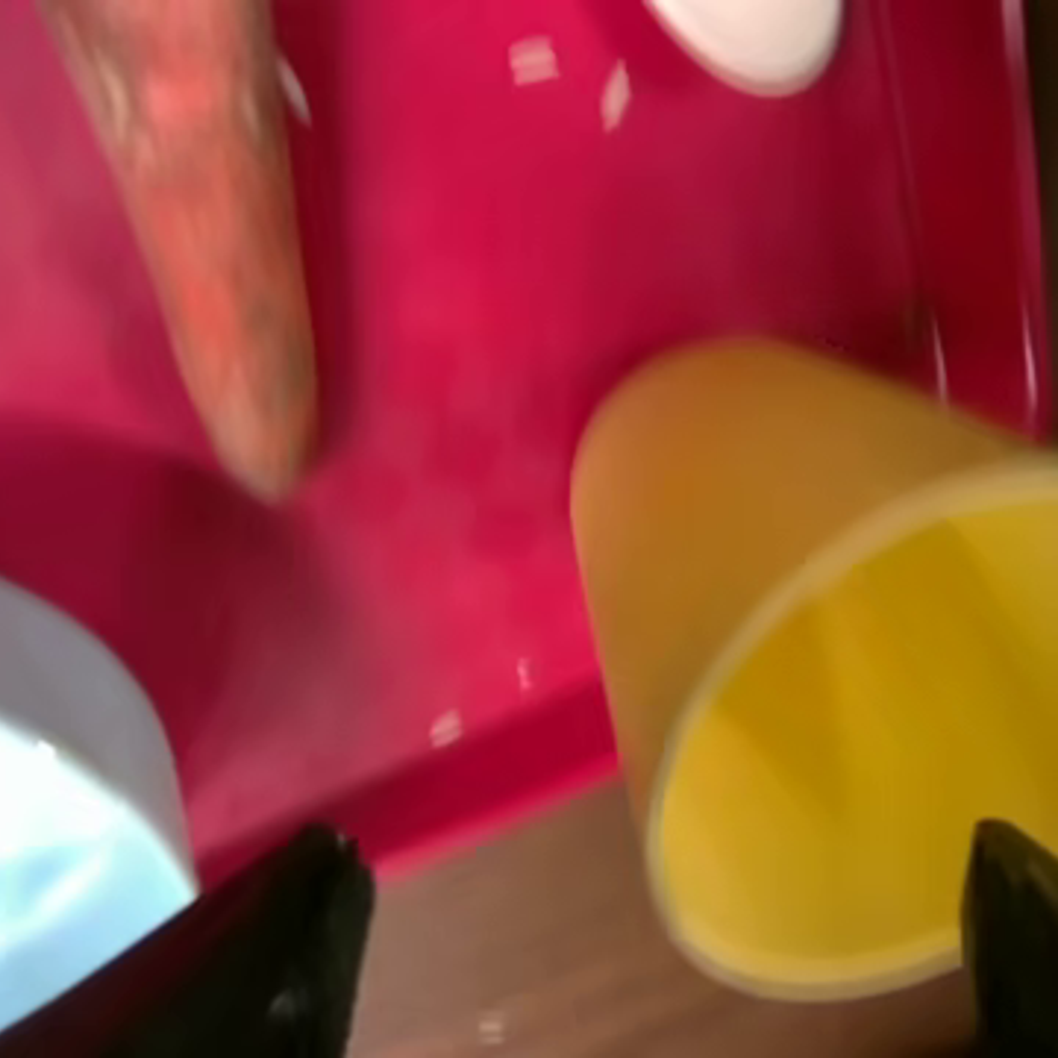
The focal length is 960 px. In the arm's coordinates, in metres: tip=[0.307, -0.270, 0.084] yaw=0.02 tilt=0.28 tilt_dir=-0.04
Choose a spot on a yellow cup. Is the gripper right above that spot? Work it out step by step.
Yellow cup: at (903, 692)
Where the gripper would land: (604, 727)
Gap right in the picture ≈ 0.052 m
Gap up in the picture ≈ -0.017 m (measured parallel to the ground, though from here the point appears above the landing spot)
Picture right, in the arm's axes = (cos(yaw), sin(yaw)) = (cos(0.02), sin(0.02)) = (1.000, 0.020)
Picture up, in the arm's axes = (-sin(yaw), cos(yaw)) = (-0.020, 1.000)
Move = gap right * picture right + gap up * picture up = 0.052 * (1.000, 0.020) + (-0.017) * (-0.020, 1.000) = (0.052, -0.016) m
Target = tip + move = (0.307, -0.270) + (0.052, -0.016) = (0.359, -0.286) m
Distance to move = sqrt(0.052^2 + (-0.016)^2) = 0.054 m
Lined up (within 0.02 m)? 0.054 >= 0.02, so no
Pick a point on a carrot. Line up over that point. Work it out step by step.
Carrot: at (195, 204)
Where the gripper would land: (604, 727)
Gap right in the picture ≈ -0.041 m
Gap up in the picture ≈ 0.056 m
Picture right, in the arm's axes = (cos(yaw), sin(yaw)) = (cos(0.02), sin(0.02)) = (1.000, 0.020)
Picture up, in the arm's axes = (-sin(yaw), cos(yaw)) = (-0.020, 1.000)
Move = gap right * picture right + gap up * picture up = -0.041 * (1.000, 0.020) + 0.056 * (-0.020, 1.000) = (-0.042, 0.055) m
Target = tip + move = (0.307, -0.270) + (-0.042, 0.055) = (0.265, -0.215) m
Distance to move = sqrt((-0.042)^2 + 0.055^2) = 0.069 m
Lined up before moving (within 0.02 m)? 0.069 >= 0.02, so no
